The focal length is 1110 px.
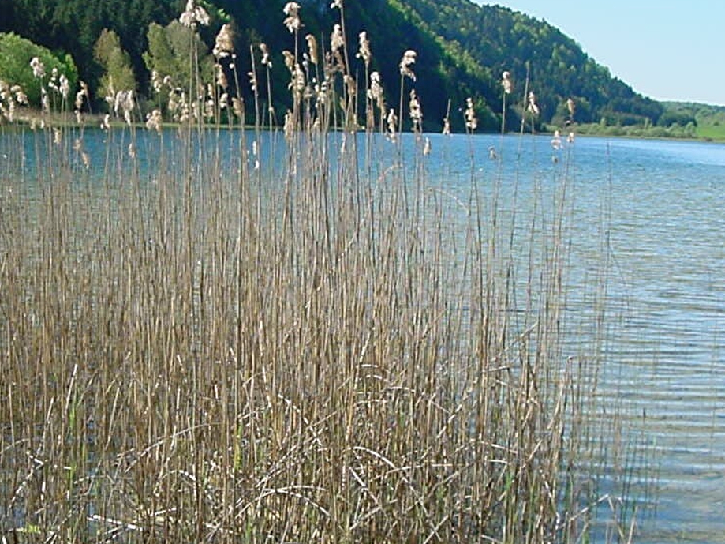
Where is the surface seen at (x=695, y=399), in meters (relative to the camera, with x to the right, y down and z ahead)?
(2.63, 1.00, 8.88)

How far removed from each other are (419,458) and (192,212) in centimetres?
160

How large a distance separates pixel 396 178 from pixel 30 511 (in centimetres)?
224

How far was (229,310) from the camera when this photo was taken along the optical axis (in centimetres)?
484

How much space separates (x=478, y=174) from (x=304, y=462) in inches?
877

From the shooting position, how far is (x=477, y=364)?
206 inches

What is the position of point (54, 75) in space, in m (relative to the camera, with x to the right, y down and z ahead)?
(-1.71, -1.09, 6.08)

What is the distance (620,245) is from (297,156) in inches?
579

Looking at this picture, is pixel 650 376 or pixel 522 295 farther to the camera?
pixel 522 295

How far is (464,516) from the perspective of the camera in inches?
191

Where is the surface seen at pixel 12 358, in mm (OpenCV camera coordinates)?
(-1672, 410, 5218)

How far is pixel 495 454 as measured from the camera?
5.20 metres

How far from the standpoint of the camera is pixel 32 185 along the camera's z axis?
1450 cm

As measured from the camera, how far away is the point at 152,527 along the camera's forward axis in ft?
15.1

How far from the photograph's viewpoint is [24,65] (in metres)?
24.3

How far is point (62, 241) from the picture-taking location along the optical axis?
18.5ft

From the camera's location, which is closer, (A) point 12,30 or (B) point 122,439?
(B) point 122,439

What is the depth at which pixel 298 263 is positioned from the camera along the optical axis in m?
4.92

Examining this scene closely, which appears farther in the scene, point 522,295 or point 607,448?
point 522,295

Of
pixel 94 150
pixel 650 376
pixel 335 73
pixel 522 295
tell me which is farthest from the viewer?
pixel 94 150

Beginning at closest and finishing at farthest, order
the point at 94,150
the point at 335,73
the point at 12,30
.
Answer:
the point at 335,73
the point at 94,150
the point at 12,30

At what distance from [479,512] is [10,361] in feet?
7.42

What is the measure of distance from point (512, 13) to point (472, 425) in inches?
2624
